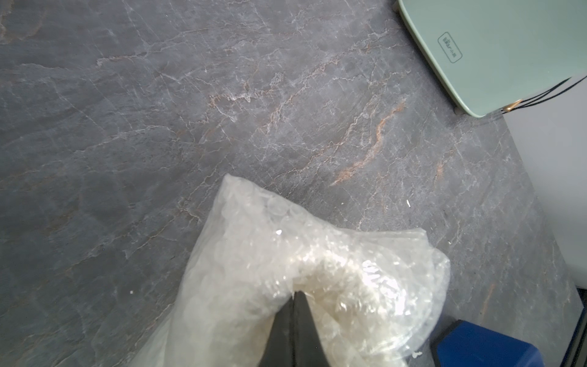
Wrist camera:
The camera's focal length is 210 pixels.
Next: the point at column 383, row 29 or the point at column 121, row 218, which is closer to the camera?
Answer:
The point at column 121, row 218.
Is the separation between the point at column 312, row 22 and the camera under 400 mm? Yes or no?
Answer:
Yes.
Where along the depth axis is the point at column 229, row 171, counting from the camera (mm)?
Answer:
173 mm.
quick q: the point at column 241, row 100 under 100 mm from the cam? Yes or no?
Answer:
No.
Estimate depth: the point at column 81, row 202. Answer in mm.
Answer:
130 mm.
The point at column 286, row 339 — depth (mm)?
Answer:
67 mm.
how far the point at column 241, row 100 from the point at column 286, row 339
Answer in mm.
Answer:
177 mm.
